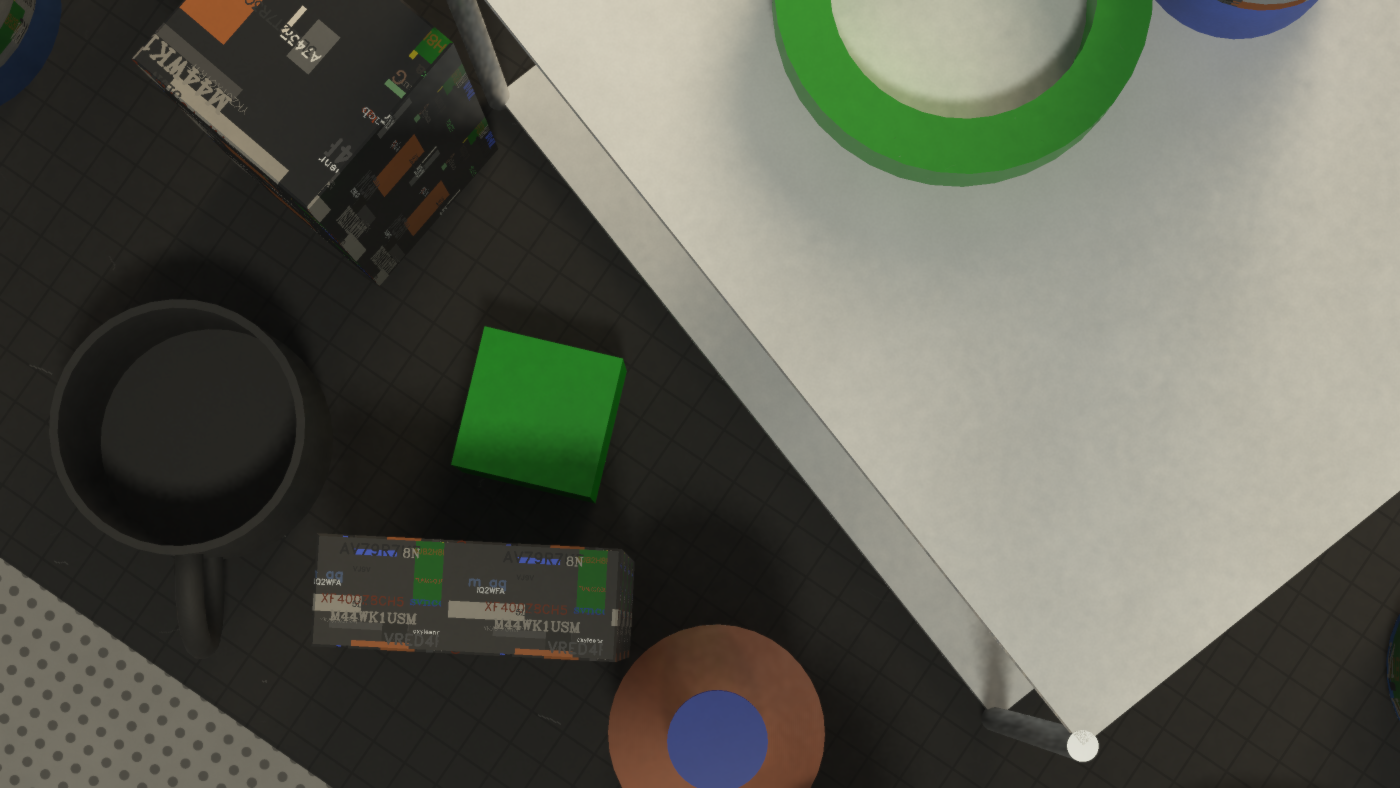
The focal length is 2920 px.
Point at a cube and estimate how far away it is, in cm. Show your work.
Location: (539, 414)
Endpoints: (467, 397), (611, 431)
Span in the image = √((611 - 467)² + (431 - 397)²) = 148 px
True span ≈ 5.3 cm
Depth = focal length × true span / span in the image = 2920 × 5.3 / 148 = 104.6 cm
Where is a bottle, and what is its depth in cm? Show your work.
Location: (716, 714)
Endpoints: (612, 705), (820, 705)
Span in the image = 820 - 612 = 208 px
True span ≈ 6.6 cm
Depth = focal length × true span / span in the image = 2920 × 6.6 / 208 = 92.7 cm
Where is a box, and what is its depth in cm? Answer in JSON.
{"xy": [330, 112], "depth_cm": 90.5}
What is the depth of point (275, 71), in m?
0.906
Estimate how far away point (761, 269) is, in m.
0.845
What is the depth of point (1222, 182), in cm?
84.7
